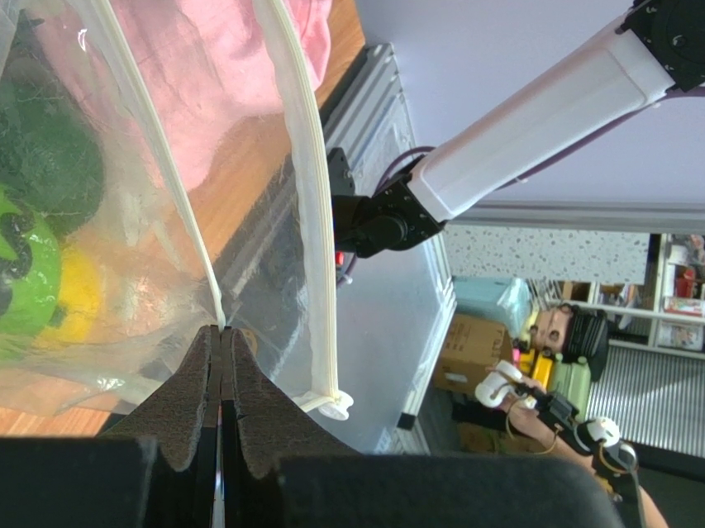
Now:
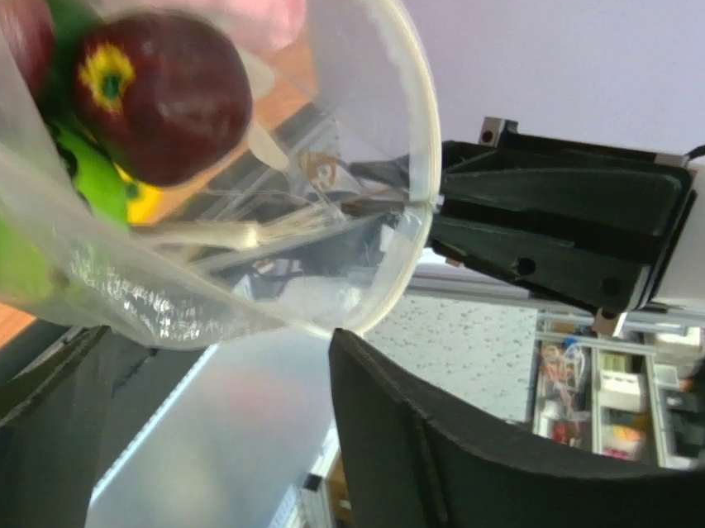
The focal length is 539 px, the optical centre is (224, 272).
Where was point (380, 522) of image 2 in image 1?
on the gripper
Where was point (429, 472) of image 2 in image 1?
on the gripper
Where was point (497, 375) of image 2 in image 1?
[608, 240]
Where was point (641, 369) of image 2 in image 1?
out of view
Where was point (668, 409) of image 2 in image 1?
out of view
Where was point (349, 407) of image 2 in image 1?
on the gripper
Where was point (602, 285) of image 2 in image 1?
moved
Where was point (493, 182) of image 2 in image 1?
moved
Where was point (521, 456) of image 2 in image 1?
on the gripper
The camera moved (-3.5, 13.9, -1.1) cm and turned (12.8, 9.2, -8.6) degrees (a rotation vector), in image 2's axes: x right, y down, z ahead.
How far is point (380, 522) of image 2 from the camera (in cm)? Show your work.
In image 1: it moves with the camera, so can't triangulate
Depth: about 10.2 cm
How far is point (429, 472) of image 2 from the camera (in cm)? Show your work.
In image 1: it moves with the camera, so can't triangulate
Depth: about 7.9 cm
